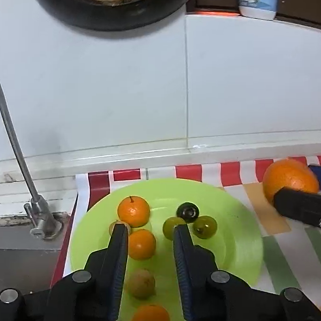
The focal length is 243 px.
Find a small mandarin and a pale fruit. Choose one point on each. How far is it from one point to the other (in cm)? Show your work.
Small mandarin: at (142, 244), depth ≈ 24.8 cm
Pale fruit: at (142, 283), depth ≈ 20.9 cm
Gap in the image plane ≈ 2.7 cm
Depth gap = 24.8 − 20.9 = 3.9 cm
Total distance = √(gap in the image plane² + depth gap²) = √(2.7² + 3.9²) = 4.7 cm
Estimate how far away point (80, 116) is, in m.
0.336
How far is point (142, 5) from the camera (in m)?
0.231
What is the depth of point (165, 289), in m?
0.224
